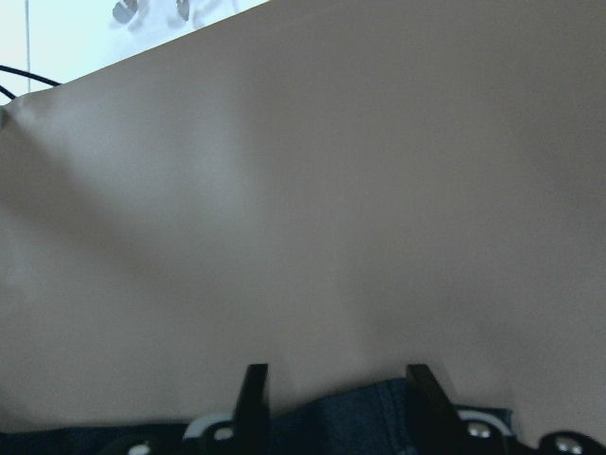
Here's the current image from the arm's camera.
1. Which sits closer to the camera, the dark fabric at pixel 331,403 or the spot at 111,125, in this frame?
The dark fabric at pixel 331,403.
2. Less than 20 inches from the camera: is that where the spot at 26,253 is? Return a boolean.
True
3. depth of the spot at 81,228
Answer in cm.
30.9 centimeters.
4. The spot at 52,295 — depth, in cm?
28.7 centimeters.
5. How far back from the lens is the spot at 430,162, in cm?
27.9 centimeters.
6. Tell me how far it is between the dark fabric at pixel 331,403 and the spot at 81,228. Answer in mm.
214 millimeters.
